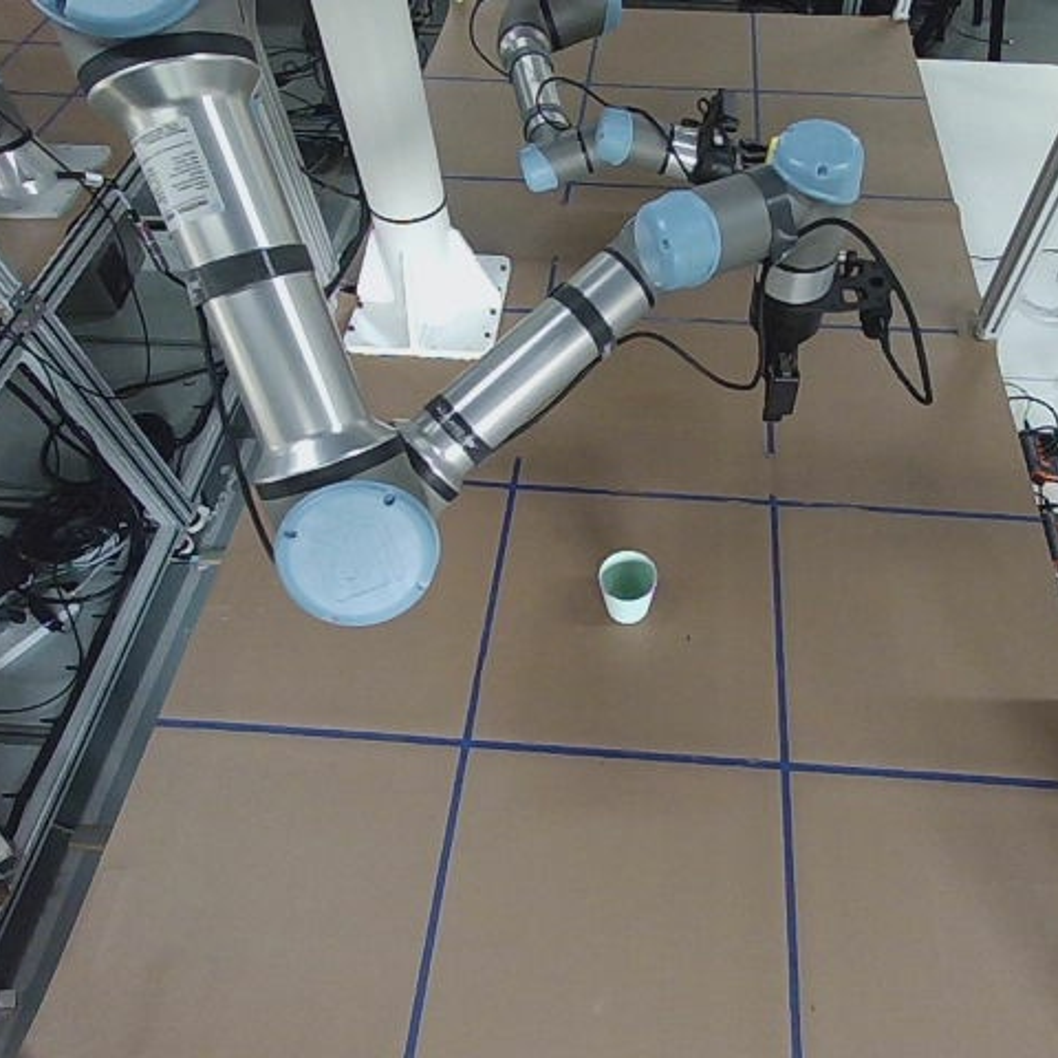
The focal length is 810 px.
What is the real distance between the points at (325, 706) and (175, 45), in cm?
77.0
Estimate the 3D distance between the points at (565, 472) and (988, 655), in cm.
65.7
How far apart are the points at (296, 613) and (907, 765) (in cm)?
82.9
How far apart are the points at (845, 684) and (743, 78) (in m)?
1.58
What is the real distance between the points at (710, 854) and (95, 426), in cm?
161.1
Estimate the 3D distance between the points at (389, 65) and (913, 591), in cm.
101.4
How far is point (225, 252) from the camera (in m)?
0.56
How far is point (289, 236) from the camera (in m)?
0.59
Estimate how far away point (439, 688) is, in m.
1.07
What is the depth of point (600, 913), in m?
0.91
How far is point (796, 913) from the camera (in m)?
0.91
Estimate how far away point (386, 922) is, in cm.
90.8
